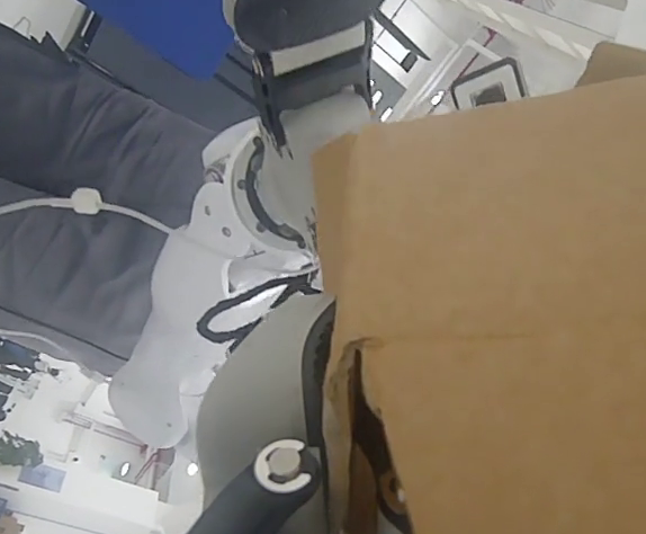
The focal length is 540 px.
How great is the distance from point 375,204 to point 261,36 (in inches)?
4.92

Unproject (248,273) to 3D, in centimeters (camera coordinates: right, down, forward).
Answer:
(-5.2, 0.5, 38.8)

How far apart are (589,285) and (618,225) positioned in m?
0.01

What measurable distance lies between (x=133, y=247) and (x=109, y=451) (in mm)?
5223

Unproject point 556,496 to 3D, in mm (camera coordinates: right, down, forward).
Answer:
(29, 28, 61)

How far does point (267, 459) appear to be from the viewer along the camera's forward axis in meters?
0.08

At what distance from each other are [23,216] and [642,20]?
658.3 cm

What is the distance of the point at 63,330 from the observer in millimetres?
747

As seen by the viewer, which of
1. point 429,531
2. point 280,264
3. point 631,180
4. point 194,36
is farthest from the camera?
point 194,36

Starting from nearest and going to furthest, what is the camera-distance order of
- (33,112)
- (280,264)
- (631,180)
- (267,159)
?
(631,180) < (267,159) < (280,264) < (33,112)

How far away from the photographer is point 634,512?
0.193 ft

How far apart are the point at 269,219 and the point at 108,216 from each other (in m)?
0.57

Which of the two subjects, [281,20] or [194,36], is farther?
[194,36]

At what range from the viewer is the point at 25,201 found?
0.75m

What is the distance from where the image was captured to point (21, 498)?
464.7 cm

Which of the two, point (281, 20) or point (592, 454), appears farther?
point (281, 20)

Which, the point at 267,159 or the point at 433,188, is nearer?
the point at 433,188

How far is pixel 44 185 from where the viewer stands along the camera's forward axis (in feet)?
2.66

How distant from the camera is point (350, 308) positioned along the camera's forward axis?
8.2cm

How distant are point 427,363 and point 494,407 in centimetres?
1.1

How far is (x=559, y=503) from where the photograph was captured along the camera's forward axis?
0.06 metres

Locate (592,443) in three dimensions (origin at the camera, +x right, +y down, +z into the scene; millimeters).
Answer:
(34, 22, 64)

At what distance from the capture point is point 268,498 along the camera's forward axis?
76 mm
